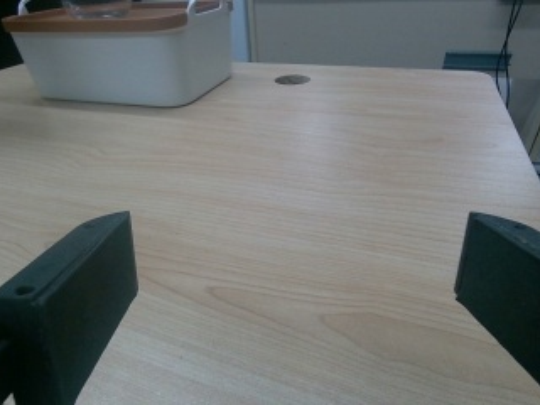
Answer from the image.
Input: Please report the distance between the lens and the spot at pixel (107, 274).
Output: It's about 8.1cm away.
Input: Locate a white box and estimate the distance from the camera (cm).
Output: (127, 68), 50.6cm
Input: Need depth of the spot at pixel (459, 117) from the camera.
Output: 45.6cm or so.
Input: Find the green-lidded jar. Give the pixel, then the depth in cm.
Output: I don't see any green-lidded jar in this image.
